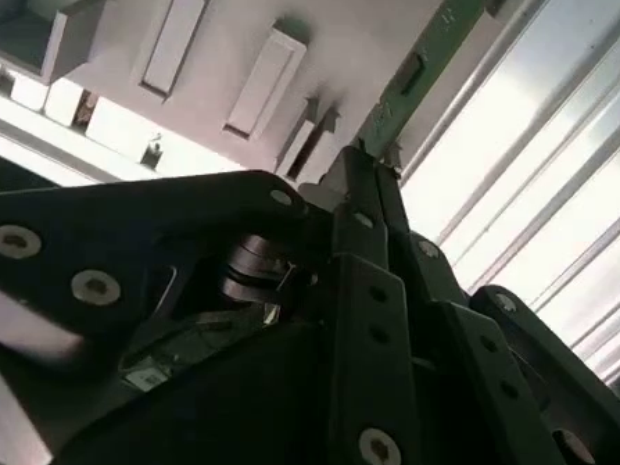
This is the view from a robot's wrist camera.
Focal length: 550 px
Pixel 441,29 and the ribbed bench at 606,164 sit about 6.3 in from each other.
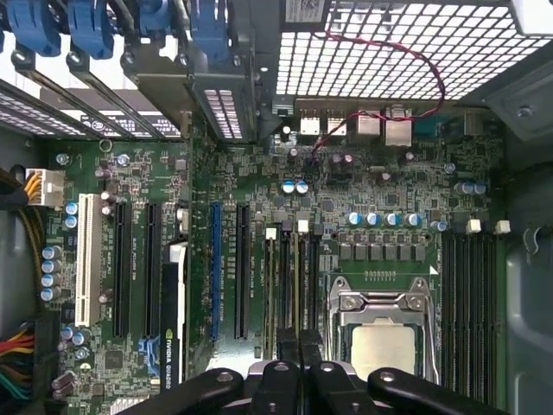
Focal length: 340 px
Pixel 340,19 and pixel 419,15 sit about 1.1 in from each other.
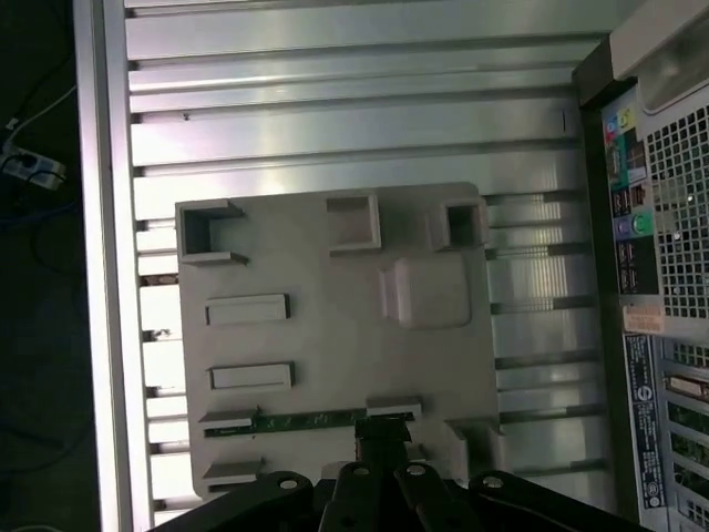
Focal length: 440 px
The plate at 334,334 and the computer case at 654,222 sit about 8.4 in from each other.
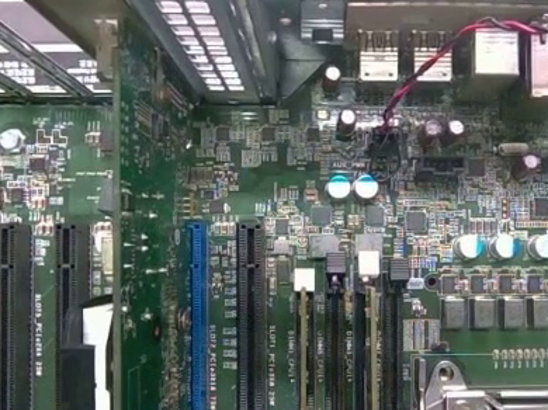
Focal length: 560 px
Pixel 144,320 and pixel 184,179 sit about 2.3 in from each other.
